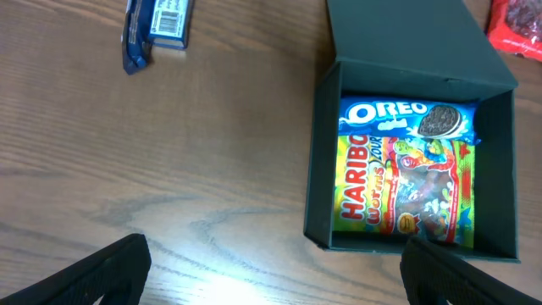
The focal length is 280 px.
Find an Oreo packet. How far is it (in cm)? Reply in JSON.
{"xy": [378, 117], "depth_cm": 30.2}
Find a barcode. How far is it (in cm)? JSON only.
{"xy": [170, 17], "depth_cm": 31.1}
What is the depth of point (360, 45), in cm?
28.4
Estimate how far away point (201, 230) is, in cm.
30.9
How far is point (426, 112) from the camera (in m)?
0.303
